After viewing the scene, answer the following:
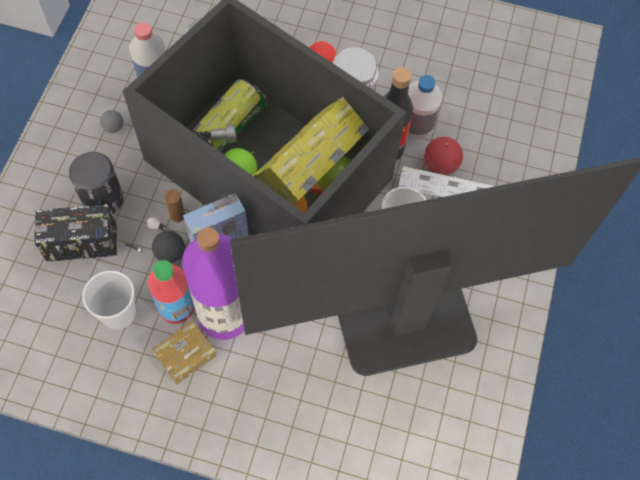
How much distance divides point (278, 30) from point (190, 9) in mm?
366

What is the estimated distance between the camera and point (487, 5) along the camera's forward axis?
1.76 m

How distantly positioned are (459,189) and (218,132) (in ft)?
1.44

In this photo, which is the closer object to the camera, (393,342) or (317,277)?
(317,277)

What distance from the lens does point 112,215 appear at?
1.49 metres

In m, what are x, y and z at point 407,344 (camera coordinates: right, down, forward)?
(0.147, 0.175, 1.438)

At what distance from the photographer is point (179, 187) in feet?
5.13

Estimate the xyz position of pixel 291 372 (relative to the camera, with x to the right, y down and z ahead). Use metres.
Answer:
(-0.047, 0.219, 1.422)

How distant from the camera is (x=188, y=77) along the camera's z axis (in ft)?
4.95

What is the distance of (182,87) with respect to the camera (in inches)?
59.59

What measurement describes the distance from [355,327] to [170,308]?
0.31m

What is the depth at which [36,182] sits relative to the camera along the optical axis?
5.120ft

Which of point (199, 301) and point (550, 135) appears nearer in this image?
point (199, 301)

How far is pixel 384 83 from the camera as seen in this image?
1.67 m

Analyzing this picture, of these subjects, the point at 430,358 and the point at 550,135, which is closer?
the point at 430,358

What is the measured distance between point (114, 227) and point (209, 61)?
0.34 metres

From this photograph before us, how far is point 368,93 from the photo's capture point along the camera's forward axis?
4.586ft
